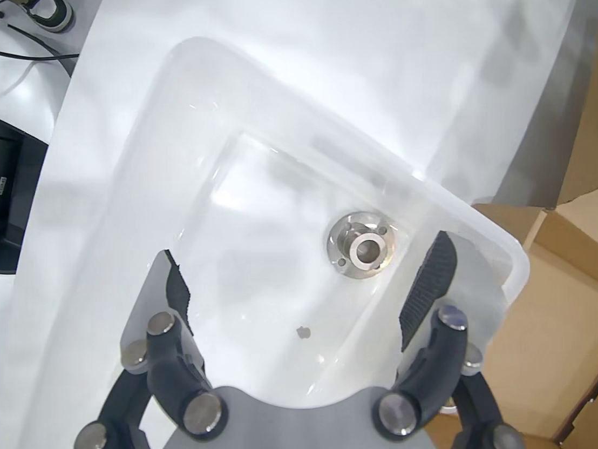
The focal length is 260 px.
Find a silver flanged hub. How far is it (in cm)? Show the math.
Location: (361, 239)
Edge pixels: (326, 245), (394, 245)
Size in pixels = 394 - 326 = 68 px
Actual size ≈ 6.1 cm
Depth = focal length · actual size / size in pixels = 260 · 6.1 / 68 = 23.3 cm
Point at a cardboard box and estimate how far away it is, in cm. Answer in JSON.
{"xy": [575, 367], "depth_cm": 28.6}
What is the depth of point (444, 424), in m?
0.254
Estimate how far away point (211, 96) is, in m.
0.194
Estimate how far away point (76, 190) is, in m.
0.196
